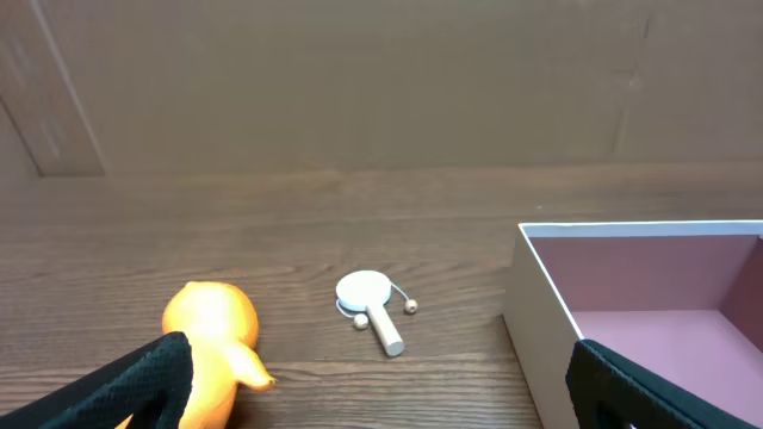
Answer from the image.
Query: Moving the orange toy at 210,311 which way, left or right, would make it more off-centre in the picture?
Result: left
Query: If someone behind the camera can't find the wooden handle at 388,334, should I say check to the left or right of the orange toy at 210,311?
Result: right
